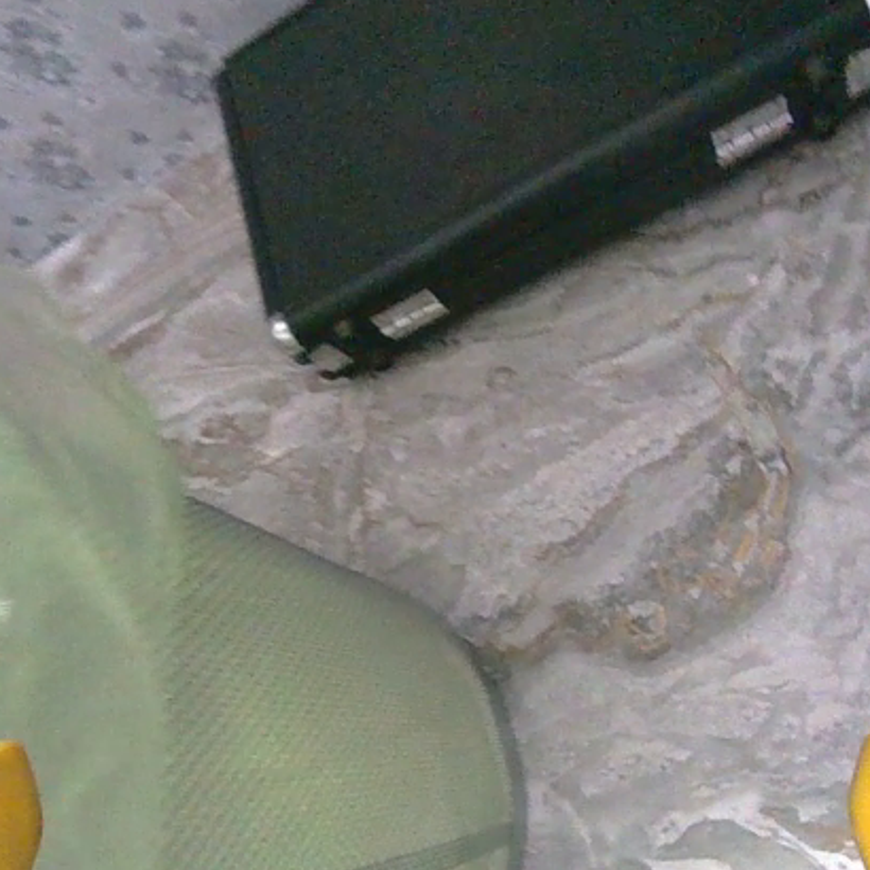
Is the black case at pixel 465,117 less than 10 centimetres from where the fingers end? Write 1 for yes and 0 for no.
0

